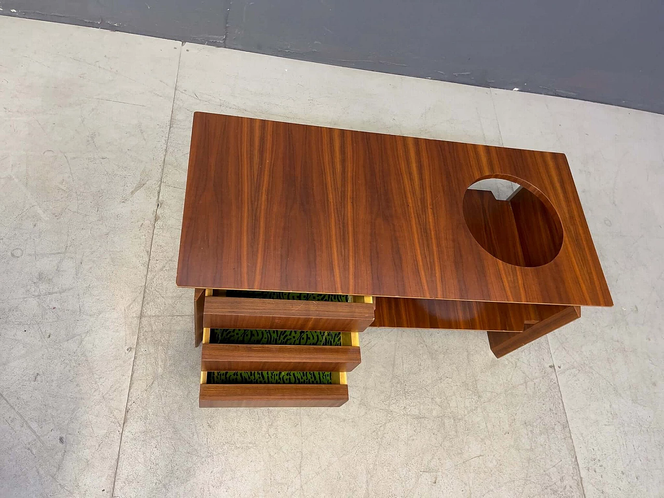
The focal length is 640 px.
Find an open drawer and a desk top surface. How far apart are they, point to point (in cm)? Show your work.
Open drawer: at (280, 311), depth ≈ 186.5 cm
Desk top surface: at (365, 215), depth ≈ 199.1 cm
Difference in the image plane ≈ 38.2 cm
Depth difference = 199.1 − 186.5 = 12.6 cm
Total distance = √(difference in the image plane² + depth difference²) = √(38.2² + 12.6²) = 40.2 cm
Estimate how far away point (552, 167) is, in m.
2.27
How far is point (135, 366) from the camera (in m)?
2.23
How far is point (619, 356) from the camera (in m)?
2.60
